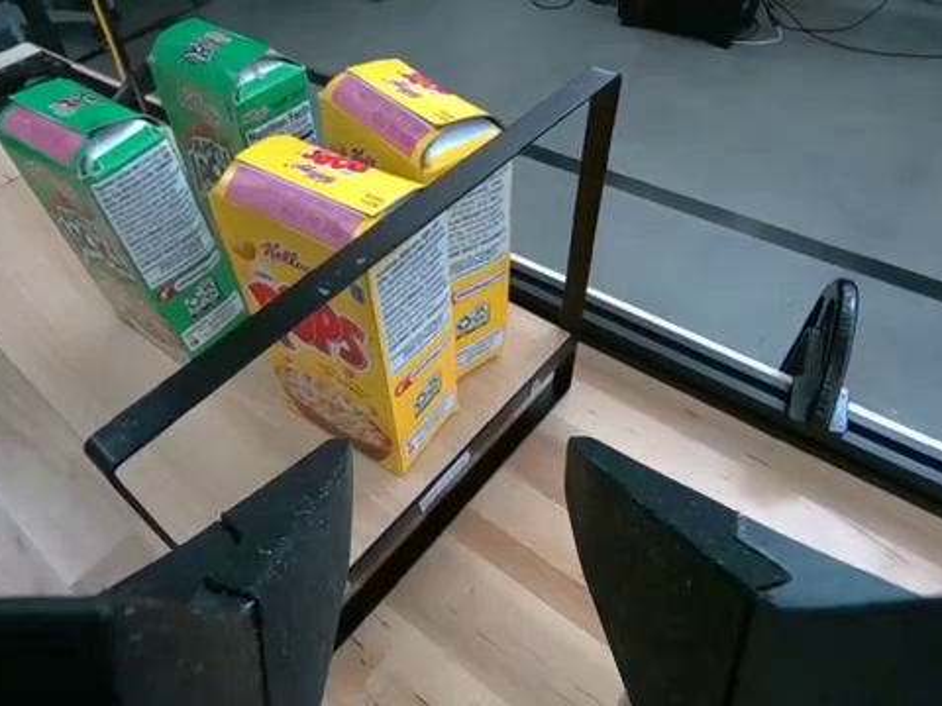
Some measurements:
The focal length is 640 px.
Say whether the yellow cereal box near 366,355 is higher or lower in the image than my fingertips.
higher
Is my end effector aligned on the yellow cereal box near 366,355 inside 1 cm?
no
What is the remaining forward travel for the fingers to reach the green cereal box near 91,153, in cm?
15 cm
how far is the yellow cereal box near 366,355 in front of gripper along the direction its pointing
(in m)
0.11 m
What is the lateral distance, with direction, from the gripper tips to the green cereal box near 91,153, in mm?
128 mm left
